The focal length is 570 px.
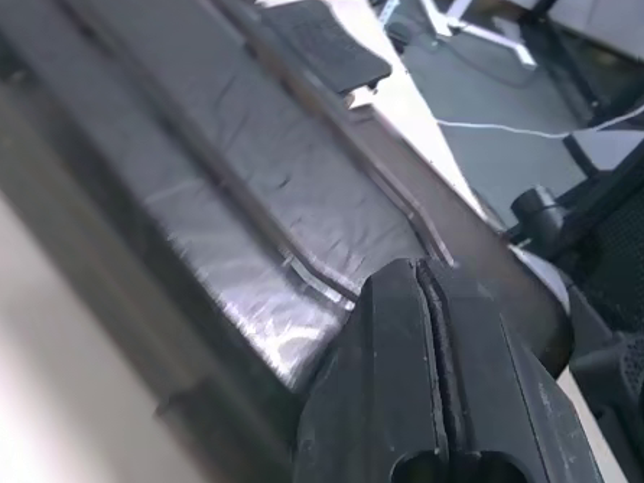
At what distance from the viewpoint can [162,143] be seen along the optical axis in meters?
0.12

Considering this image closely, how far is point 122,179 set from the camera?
0.332 feet

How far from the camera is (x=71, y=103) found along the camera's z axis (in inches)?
4.31

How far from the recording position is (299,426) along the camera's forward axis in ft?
0.26

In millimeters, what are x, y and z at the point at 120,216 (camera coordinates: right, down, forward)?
(-34, -4, 100)

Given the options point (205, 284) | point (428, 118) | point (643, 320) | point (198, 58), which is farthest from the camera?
point (643, 320)

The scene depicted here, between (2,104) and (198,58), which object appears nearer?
(2,104)

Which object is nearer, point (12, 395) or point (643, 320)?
point (12, 395)

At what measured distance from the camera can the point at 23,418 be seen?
0.10m

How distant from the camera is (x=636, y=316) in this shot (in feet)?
1.56

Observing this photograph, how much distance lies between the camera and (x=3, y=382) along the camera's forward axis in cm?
9.8

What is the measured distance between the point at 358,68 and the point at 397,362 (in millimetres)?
120

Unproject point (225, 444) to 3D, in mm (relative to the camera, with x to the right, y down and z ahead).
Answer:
(-16, 33, 95)

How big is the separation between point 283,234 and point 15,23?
0.07 meters

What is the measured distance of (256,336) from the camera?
0.09m

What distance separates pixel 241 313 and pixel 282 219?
0.100 feet

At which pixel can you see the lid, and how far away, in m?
[189, 175], 0.119 m

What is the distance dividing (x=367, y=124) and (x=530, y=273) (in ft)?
0.19
